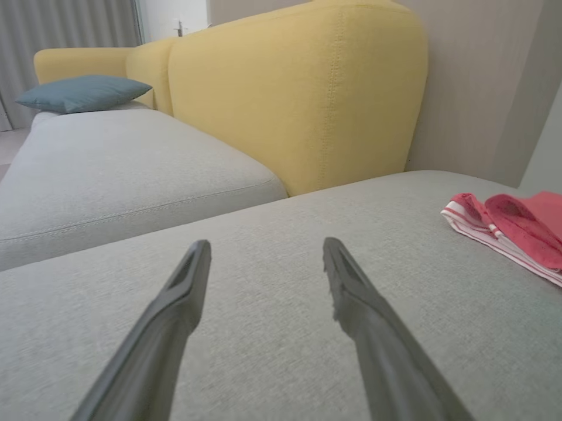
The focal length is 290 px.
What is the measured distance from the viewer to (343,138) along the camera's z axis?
588mm

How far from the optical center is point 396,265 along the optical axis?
0.873 feet

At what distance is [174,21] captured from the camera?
201.0 cm

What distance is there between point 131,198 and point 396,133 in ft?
1.87

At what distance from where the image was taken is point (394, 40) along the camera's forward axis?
561 mm

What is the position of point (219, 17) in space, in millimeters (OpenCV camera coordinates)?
(-318, -1003, 1491)

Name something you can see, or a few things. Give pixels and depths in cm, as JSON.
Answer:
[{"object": "backrest", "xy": [300, 88], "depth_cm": 58.5}, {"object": "cushion", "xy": [84, 93], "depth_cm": 127.1}]

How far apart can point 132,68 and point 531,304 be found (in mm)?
2446

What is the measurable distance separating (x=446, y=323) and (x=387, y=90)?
1.674 ft

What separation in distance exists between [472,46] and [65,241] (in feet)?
2.74

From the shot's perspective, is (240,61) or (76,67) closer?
(240,61)

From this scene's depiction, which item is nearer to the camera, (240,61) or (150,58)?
(240,61)

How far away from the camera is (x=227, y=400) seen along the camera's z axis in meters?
0.15

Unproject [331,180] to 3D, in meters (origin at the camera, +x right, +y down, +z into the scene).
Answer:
(0.107, -0.063, 0.625)

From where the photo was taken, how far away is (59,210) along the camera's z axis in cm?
42.5

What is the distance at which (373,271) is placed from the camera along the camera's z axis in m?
0.26

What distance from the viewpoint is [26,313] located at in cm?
20.4

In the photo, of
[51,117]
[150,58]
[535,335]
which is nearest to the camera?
[535,335]
